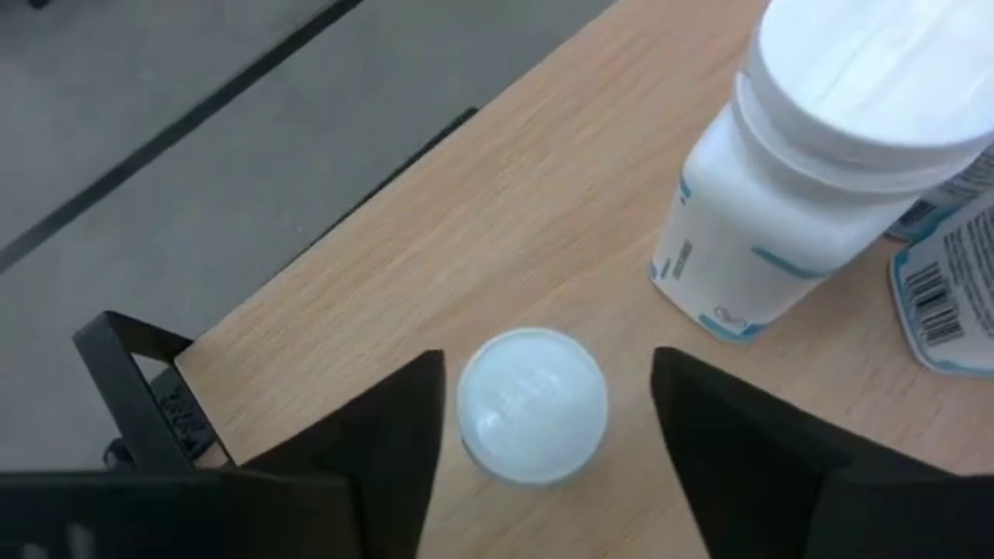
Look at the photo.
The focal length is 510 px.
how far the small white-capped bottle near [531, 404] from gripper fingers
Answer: 2.7 centimeters
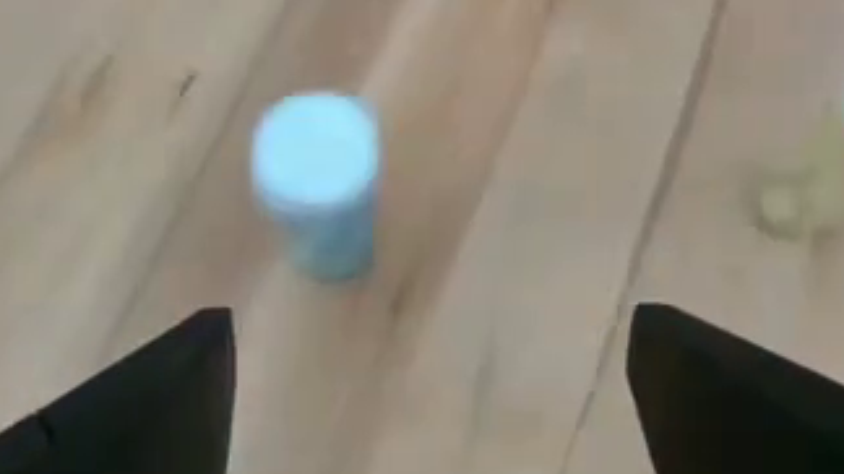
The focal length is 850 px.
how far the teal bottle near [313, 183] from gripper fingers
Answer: 7.1 centimeters
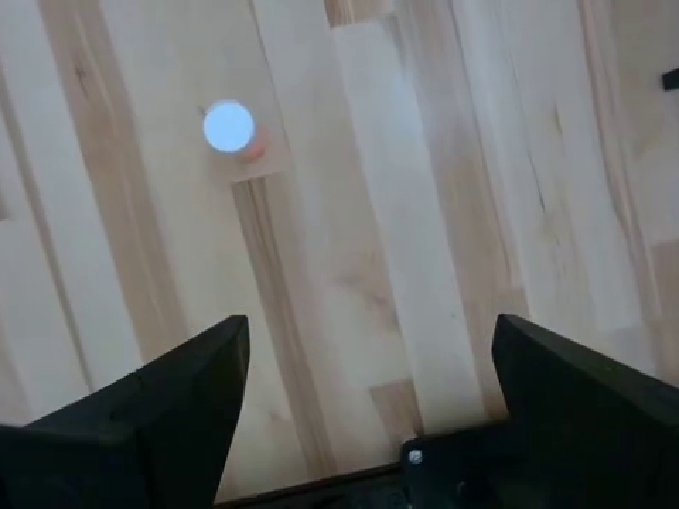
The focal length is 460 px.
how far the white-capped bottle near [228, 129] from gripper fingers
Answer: 16.9 centimeters
